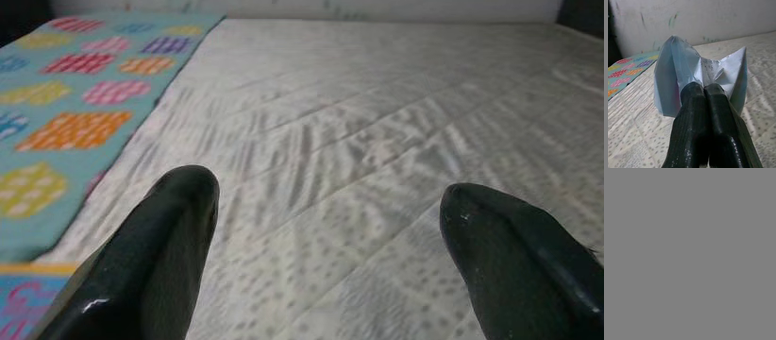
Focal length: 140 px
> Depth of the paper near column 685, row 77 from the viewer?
0.118 meters
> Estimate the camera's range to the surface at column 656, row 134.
0.404 meters
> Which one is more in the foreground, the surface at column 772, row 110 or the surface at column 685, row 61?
the surface at column 685, row 61
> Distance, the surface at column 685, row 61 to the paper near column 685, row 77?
0.013 meters
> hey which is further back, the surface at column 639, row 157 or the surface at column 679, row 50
the surface at column 639, row 157
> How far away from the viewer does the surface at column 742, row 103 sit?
0.128 meters
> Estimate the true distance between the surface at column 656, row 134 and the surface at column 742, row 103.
0.337 meters
